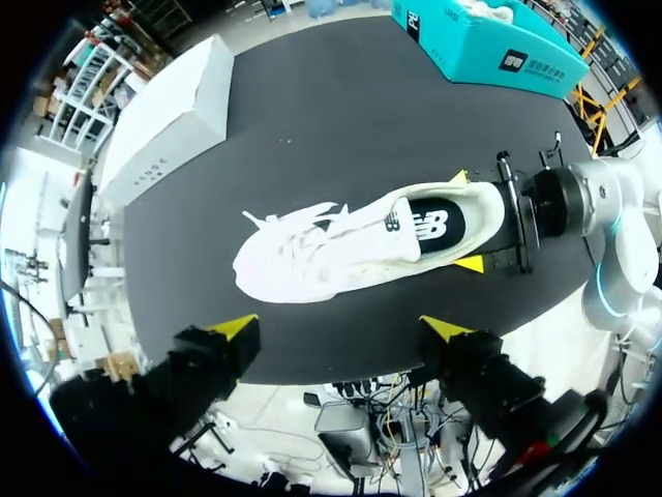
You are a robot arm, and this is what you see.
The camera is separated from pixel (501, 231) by 9 inches.
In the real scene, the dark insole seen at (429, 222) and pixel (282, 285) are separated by 7 inches, point to point.
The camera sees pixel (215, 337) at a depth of 3 inches.
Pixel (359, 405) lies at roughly 32 inches from the camera.
